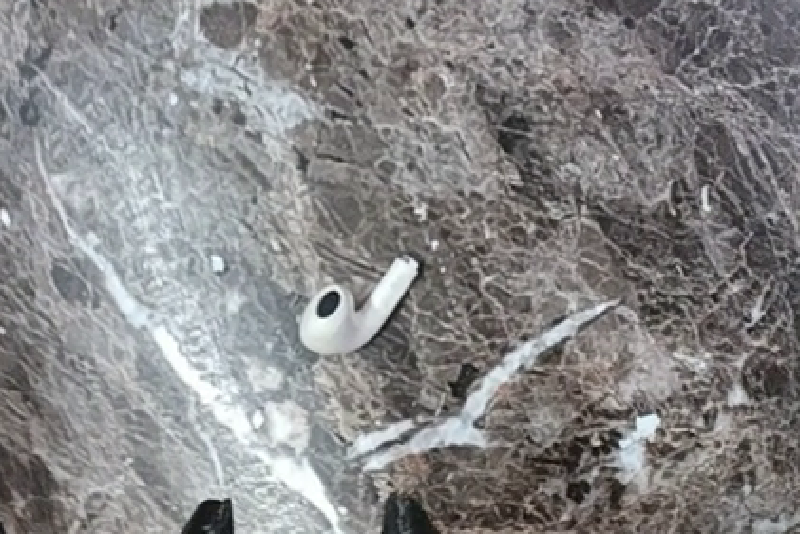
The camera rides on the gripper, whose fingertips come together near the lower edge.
Say whether the cream earbud is less than 100 millimeters from the pincer tips. (yes/no)
Yes.
